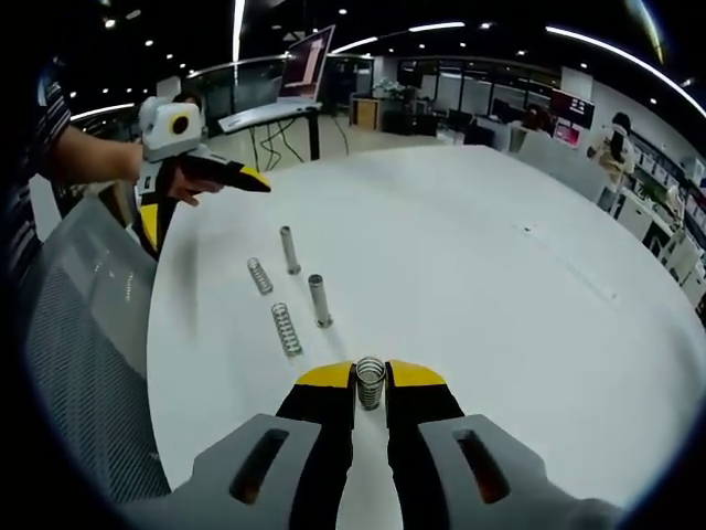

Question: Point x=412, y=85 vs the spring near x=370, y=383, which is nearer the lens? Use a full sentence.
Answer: Comparing point x=412, y=85 with the spring near x=370, y=383, the nearer to the camera is the spring near x=370, y=383.

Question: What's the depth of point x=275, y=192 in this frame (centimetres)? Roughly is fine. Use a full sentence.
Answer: The z-distance from the camera to point x=275, y=192 is 43 cm.

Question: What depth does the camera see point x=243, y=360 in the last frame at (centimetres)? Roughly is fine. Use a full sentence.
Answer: Point x=243, y=360 in the last frame has a depth from the camera of 18 cm.

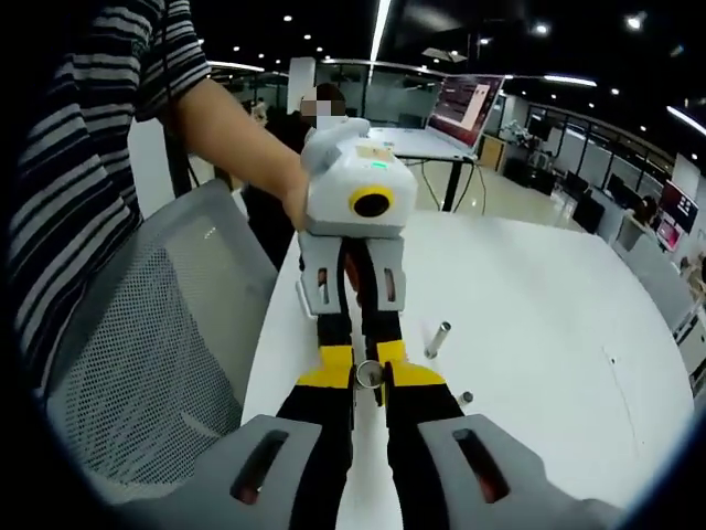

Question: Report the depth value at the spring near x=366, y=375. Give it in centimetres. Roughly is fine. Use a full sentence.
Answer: Judging by eye, the spring near x=366, y=375 is 12 cm from the camera.

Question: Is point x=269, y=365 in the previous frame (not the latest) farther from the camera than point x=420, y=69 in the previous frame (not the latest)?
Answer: no

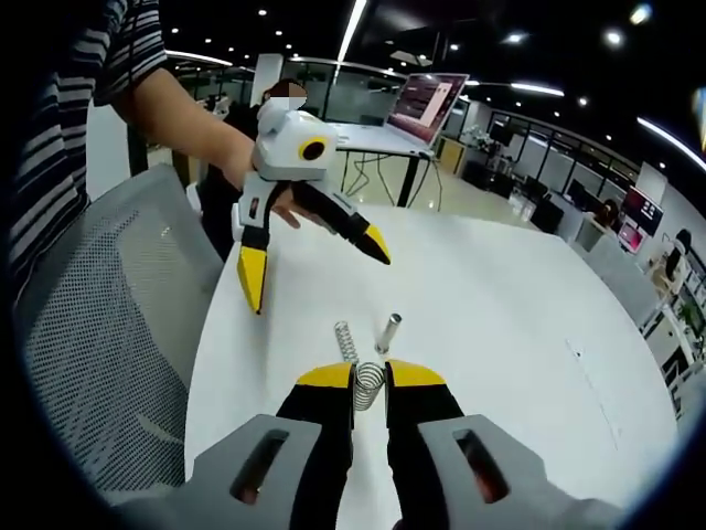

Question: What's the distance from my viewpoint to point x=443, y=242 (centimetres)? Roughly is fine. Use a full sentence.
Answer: The distance from the camera to point x=443, y=242 is 49 cm.

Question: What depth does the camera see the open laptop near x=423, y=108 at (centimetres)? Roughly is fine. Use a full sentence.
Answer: In camera coordinates, the open laptop near x=423, y=108 has a depth of 55 cm.

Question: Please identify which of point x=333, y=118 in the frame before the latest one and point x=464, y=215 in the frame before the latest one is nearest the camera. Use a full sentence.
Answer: Comparing point x=333, y=118 in the frame before the latest one and point x=464, y=215 in the frame before the latest one, the smaller distance from the camera belongs to point x=333, y=118 in the frame before the latest one.

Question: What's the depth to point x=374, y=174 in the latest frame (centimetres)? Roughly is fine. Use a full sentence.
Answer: Judging by eye, point x=374, y=174 in the latest frame is 311 cm from the camera.

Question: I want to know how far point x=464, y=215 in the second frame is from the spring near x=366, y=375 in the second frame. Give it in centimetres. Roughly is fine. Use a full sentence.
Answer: The direct distance between point x=464, y=215 in the second frame and the spring near x=366, y=375 in the second frame works out to 56 cm.

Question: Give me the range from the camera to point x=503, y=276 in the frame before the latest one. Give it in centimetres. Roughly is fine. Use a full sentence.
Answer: The range from the camera to point x=503, y=276 in the frame before the latest one is 39 cm.

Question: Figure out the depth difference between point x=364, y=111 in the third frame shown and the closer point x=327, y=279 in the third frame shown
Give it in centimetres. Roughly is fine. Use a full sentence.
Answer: Compared with point x=327, y=279 in the third frame shown, point x=364, y=111 in the third frame shown is farther from the lens by 411 cm.

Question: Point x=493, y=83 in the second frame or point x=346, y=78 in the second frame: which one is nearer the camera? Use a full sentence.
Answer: From the camera's viewpoint, the closer of point x=493, y=83 in the second frame and point x=346, y=78 in the second frame is point x=493, y=83 in the second frame.

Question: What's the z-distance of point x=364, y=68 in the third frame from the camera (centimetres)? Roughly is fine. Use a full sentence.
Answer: The distance from the camera to point x=364, y=68 in the third frame is 396 cm.

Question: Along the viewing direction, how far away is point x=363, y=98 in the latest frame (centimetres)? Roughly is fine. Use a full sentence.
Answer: From the lens, point x=363, y=98 in the latest frame is about 427 cm away.

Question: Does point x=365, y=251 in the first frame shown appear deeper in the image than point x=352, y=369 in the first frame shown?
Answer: yes

